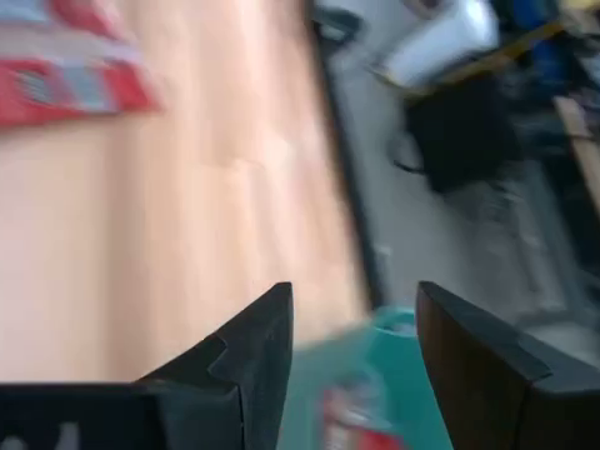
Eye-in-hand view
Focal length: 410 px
Between point (566, 251) and point (121, 219), which is further from where the shot was taken? point (566, 251)
Check: point (466, 324) nearer than 20 cm to camera? True or false? True.
Point (118, 291) vs point (445, 119): is the first one farther from the camera? True or false? False.
Let me know the depth of point (378, 66). (in cm) Digits only. 248
Let me check the distance from point (523, 133) to point (118, 291). (in cm) Digits only. 240
How far do you reckon point (445, 119) is from point (466, 324) in cm? Digits only. 240
In this picture, how far from the camera is point (523, 133) in cm? Digits only. 217
